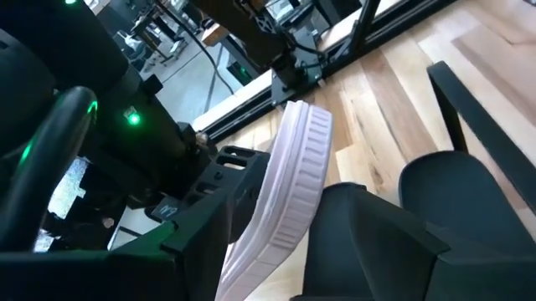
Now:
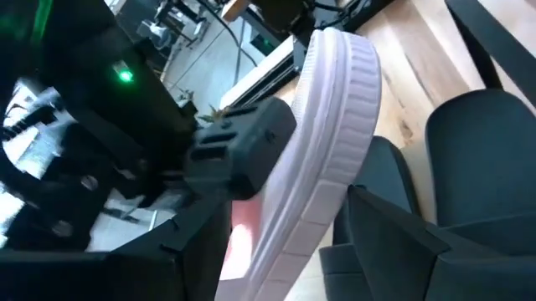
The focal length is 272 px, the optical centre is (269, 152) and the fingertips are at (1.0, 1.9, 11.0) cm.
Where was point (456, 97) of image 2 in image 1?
[427, 154]
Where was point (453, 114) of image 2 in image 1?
[425, 171]
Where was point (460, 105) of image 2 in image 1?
[431, 164]
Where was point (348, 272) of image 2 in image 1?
out of view
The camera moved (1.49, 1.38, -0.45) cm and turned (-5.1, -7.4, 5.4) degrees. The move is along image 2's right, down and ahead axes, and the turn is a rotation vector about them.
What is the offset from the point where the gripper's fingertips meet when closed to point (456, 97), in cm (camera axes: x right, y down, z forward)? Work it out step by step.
Same point in image 1: (427, 154)
Lens distortion: small, but the parallax is too slight for a reliable depth
Depth by eye: about 23.8 cm
Right of the camera: about 16.6 cm
Down from the camera: about -4.9 cm
From the fingertips = (right, down, depth) - fingertips = (16.6, -4.9, 23.8) - (1.0, 1.9, 11.0) = (15.6, -6.8, 12.8) cm
Between the fingers? no
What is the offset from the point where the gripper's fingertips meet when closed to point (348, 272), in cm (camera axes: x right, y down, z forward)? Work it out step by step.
Same point in image 1: out of view, so can't triangulate
Depth by eye: about 21.8 cm
Right of the camera = (x - centre x) * depth / focal length = (348 - 269) * 21.8 / 272 = 6.3 cm
Down from the camera = (y - centre y) * depth / focal length = (272 - 152) * 21.8 / 272 = 9.6 cm
From the fingertips = (right, down, depth) - fingertips = (6.3, 9.6, 21.8) - (1.0, 1.9, 11.0) = (5.3, 7.7, 10.8) cm
Between the fingers? no
